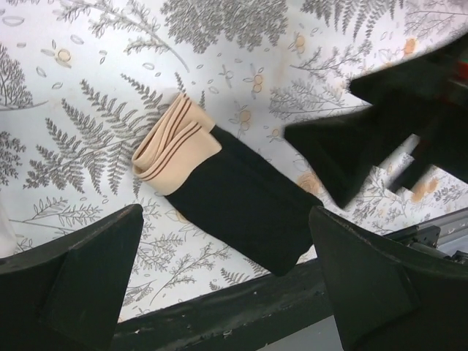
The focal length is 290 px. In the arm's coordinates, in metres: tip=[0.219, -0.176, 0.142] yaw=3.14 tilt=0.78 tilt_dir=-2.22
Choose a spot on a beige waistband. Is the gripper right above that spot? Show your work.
Beige waistband: pixel (179, 142)
Spot straight below the gripper: (166, 171)
Gap right in the picture ≈ 0.012 m
Gap up in the picture ≈ 0.022 m
Picture right, in the arm's axes = (cos(yaw), sin(yaw)) = (cos(3.14), sin(3.14)) = (-1.000, 0.002)
Picture up, in the arm's axes = (-sin(yaw), cos(yaw)) = (-0.002, -1.000)
Move = gap right × picture right + gap up × picture up = 0.012 × (-1.000, 0.002) + 0.022 × (-0.002, -1.000) = (-0.012, -0.022) m
New position = tip + move = (0.219, -0.176) + (-0.012, -0.022) = (0.207, -0.198) m
Distance to move = √((-0.012)² + (-0.022)²) = 0.025 m
Lined up (within 0.02 m)? 0.025 ≥ 0.02, so no
